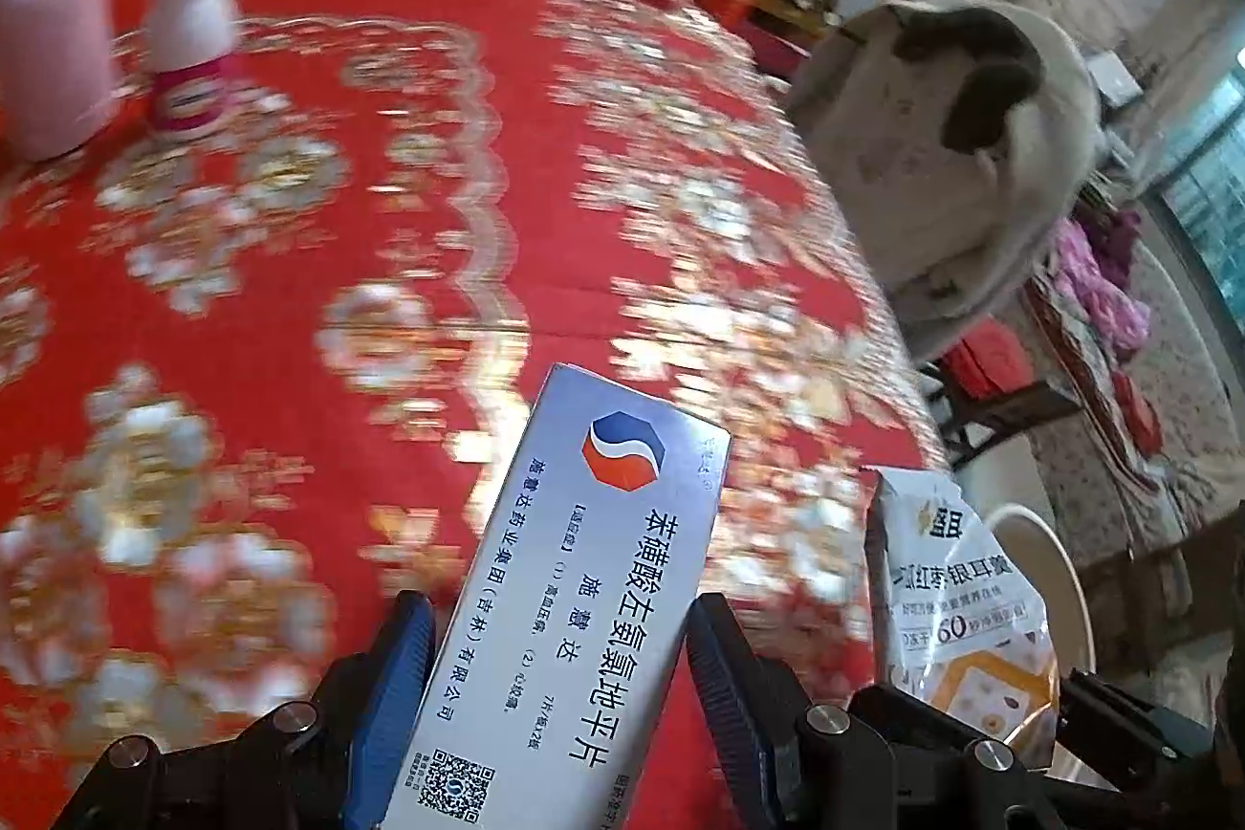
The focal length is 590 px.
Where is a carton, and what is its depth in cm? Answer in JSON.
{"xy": [544, 698], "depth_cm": 10.3}
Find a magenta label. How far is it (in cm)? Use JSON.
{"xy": [187, 98], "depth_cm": 19.6}
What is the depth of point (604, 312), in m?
0.252
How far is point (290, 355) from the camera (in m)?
0.197
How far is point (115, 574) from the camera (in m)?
0.147
